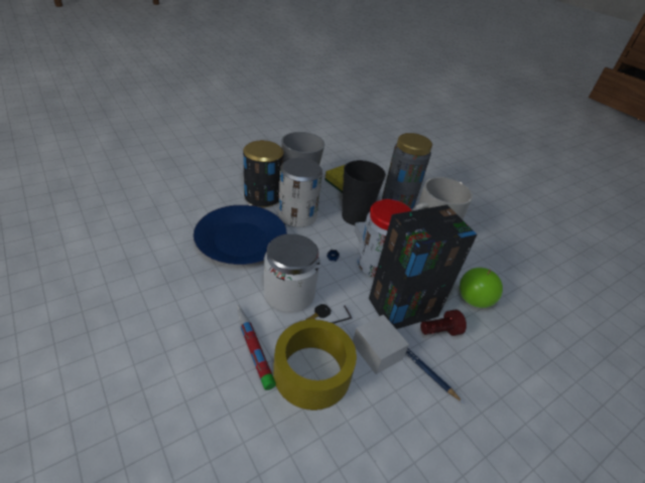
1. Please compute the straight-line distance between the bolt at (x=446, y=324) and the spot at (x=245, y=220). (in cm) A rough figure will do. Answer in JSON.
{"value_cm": 39}
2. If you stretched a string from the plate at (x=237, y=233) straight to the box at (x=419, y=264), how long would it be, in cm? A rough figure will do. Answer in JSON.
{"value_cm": 35}
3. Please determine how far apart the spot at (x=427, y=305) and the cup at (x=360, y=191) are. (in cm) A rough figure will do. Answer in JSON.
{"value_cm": 24}
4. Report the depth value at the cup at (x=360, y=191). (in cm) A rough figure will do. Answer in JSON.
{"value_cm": 72}
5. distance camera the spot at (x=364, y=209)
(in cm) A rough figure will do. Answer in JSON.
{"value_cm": 75}
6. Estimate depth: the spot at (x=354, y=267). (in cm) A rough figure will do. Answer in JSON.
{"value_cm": 70}
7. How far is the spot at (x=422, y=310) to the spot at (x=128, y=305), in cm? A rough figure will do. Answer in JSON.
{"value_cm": 43}
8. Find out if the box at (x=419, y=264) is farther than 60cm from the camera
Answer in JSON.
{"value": false}
